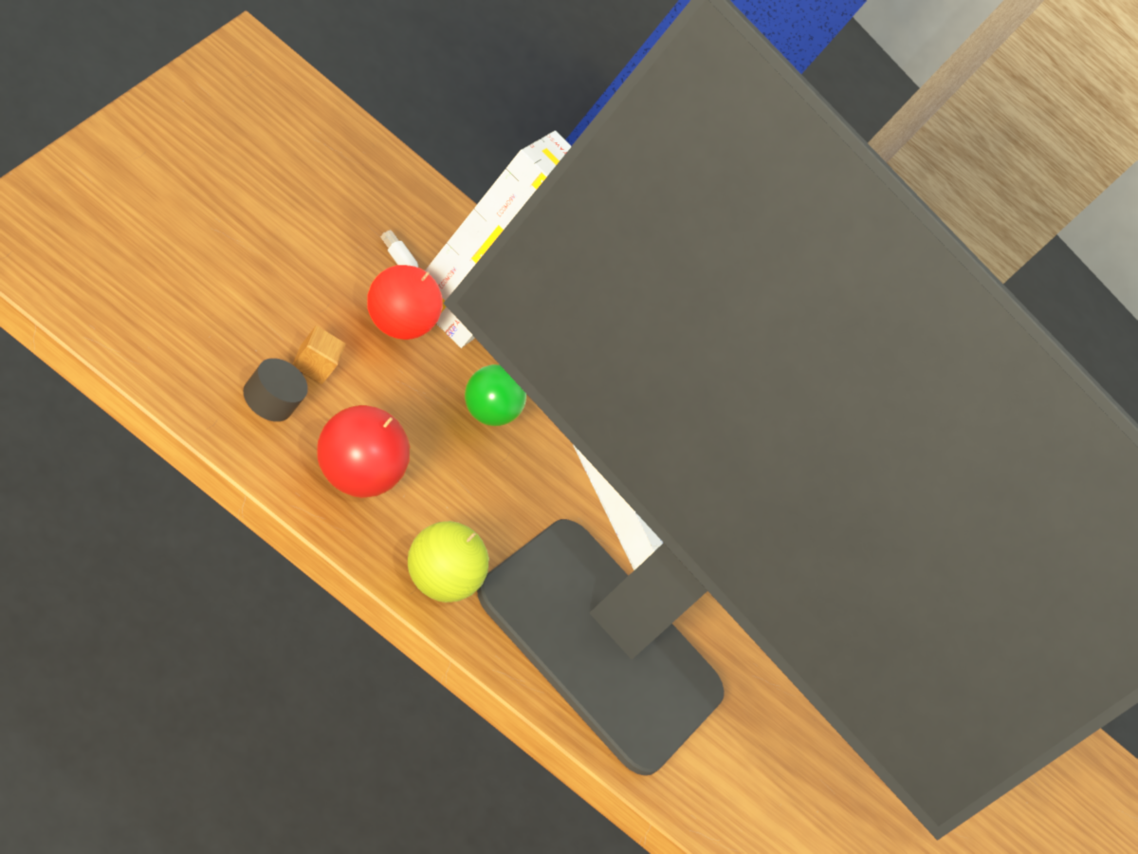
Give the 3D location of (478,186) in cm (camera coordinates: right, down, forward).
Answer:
(-15.7, -41.6, 323.6)

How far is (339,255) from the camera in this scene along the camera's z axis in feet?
5.783

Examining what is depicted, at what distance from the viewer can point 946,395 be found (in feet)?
4.556

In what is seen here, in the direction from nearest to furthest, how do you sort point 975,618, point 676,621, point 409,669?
point 975,618 → point 676,621 → point 409,669

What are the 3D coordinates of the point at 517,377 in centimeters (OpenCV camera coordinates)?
(-4.4, -4.2, 157.8)

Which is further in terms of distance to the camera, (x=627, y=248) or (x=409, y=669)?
(x=409, y=669)

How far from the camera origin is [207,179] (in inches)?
67.66

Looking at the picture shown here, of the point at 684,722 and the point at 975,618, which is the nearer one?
the point at 975,618

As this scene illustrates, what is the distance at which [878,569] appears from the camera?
146.9 cm

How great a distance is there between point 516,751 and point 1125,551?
1251 mm

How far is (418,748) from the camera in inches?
93.51

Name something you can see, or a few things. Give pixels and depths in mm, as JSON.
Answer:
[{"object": "cube", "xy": [319, 355], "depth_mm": 1615}, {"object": "cap", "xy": [275, 390], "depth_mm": 1556}]

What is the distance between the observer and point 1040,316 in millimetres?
4222

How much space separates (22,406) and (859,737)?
49.65 inches

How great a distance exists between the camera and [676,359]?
1.494 meters

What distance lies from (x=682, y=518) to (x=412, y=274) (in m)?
0.355

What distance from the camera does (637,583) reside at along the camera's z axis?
1.602m

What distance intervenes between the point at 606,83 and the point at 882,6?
46.60 inches
